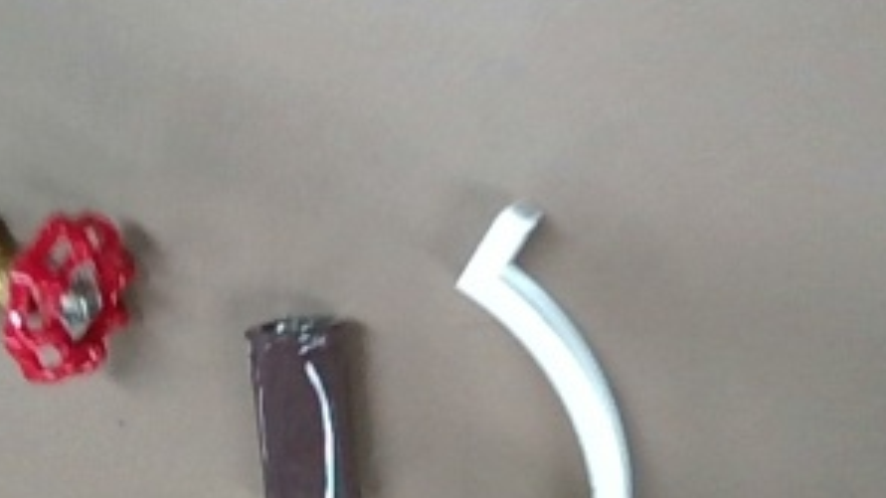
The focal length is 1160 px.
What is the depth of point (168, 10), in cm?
35.6
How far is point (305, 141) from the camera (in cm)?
35.1
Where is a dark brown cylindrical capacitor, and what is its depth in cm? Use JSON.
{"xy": [299, 371], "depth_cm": 33.2}
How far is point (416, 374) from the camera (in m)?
0.350
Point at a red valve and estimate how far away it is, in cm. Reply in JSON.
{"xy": [76, 269], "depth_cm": 33.2}
